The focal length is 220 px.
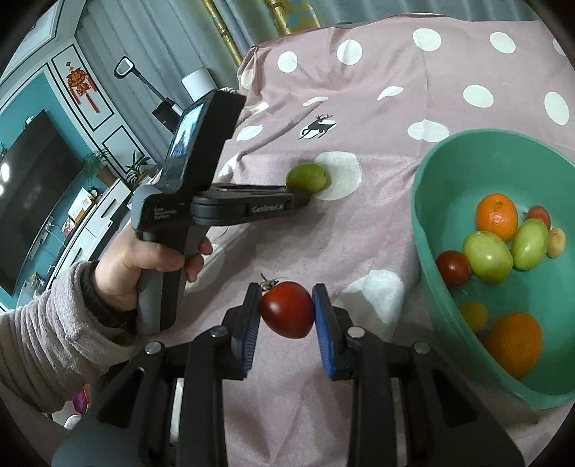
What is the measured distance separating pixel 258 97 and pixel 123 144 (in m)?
2.181

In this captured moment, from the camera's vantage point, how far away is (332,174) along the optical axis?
0.254 m

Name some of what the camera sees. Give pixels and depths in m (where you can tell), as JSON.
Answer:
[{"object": "cloth", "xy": [359, 108], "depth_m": 0.374}, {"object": "television", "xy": [32, 201]}, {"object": "teal bowl", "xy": [424, 216]}, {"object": "low cabinet", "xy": [90, 216]}, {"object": "green fruit", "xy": [309, 178], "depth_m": 0.247}, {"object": "red tomato", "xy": [288, 309], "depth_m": 0.103}]

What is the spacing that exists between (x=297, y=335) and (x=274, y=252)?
0.409 feet

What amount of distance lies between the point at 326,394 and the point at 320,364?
0.135 ft

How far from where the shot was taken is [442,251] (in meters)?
0.145

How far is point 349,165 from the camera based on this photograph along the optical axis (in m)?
0.240

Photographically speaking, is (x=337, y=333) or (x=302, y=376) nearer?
(x=337, y=333)

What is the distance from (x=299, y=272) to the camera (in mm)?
197

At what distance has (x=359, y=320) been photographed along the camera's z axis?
0.131 meters

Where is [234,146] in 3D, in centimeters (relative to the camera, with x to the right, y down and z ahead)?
(-12.3, -19.8, 45.9)

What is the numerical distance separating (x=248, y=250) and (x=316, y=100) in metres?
0.449

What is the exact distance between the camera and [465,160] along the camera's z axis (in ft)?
0.437

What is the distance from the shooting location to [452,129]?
0.781ft

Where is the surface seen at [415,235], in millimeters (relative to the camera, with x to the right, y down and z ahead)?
(60, 1, 93)

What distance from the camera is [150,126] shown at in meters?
1.710

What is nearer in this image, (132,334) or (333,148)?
(132,334)
